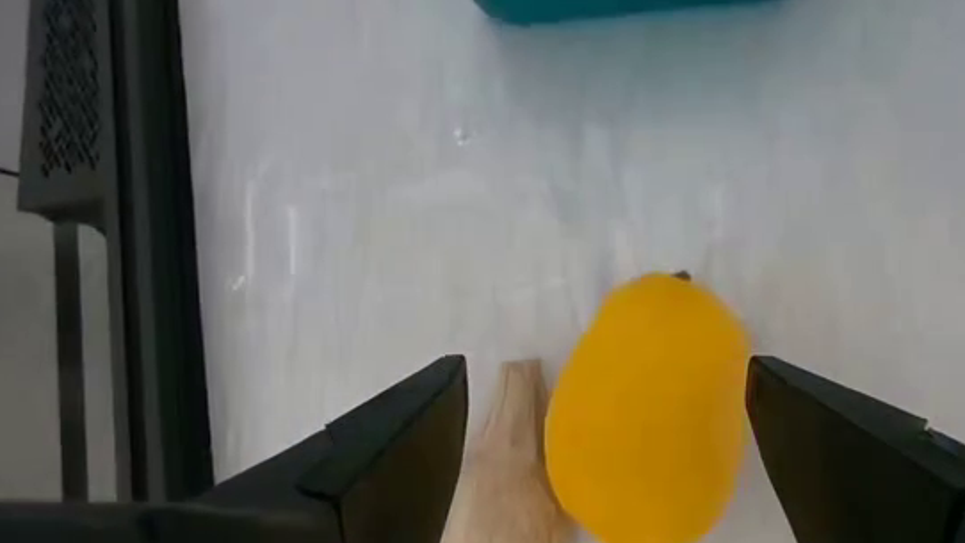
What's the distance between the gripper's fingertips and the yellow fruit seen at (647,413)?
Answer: 22 mm.
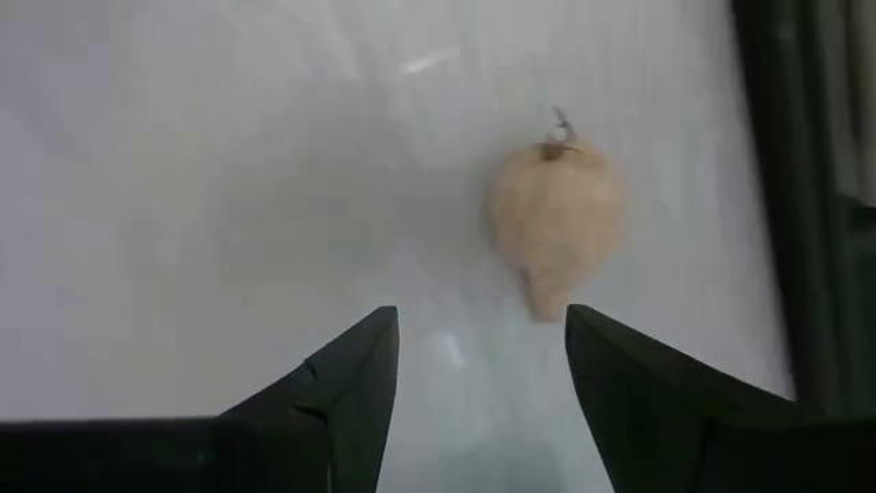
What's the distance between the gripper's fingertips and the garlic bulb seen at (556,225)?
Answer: 37 mm.
